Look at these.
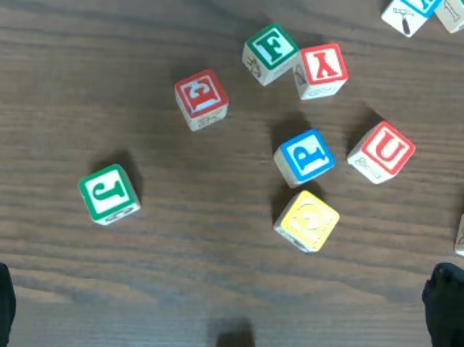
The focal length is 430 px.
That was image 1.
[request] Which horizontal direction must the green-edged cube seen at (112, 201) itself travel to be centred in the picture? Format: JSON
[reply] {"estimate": "right"}
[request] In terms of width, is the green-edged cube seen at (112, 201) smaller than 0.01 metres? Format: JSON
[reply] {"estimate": false}
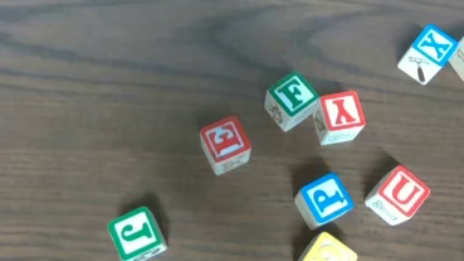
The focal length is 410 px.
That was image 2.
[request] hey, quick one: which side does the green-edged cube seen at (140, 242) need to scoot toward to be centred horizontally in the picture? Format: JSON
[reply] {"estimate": "right"}
